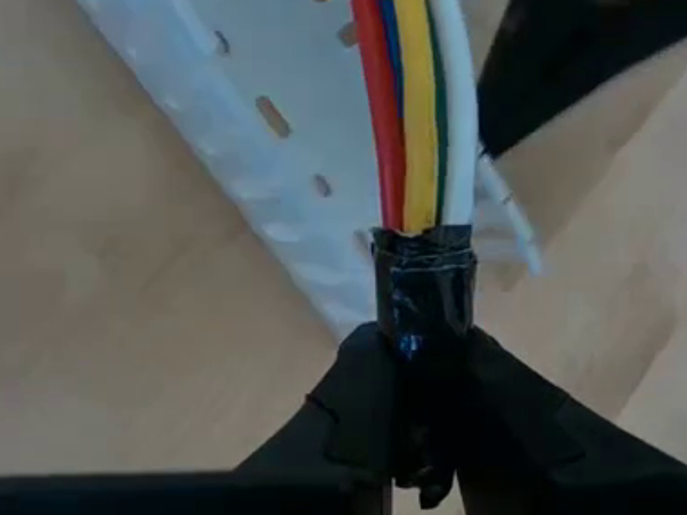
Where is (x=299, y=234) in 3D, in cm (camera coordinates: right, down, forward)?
(-1.2, -0.6, 16.3)

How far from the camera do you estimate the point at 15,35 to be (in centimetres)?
13.4

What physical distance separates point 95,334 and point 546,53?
13.0 centimetres

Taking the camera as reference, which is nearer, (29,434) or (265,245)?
(29,434)

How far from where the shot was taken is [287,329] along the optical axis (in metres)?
0.167

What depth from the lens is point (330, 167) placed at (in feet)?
0.528

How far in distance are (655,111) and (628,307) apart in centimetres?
8.4

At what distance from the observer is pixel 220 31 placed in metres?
0.155

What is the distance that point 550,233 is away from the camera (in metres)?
0.213

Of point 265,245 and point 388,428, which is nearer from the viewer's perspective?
point 388,428

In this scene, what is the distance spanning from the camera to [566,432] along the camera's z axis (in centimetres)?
6.5

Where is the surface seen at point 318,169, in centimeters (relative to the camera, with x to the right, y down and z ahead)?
(-0.7, -2.4, 16.1)

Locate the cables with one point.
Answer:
(414, 80)

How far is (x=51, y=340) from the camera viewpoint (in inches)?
5.50

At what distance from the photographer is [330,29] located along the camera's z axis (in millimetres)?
155

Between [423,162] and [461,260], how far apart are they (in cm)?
1.6

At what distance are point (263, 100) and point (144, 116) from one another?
0.102ft

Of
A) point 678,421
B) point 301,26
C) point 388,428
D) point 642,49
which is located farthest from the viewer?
point 678,421
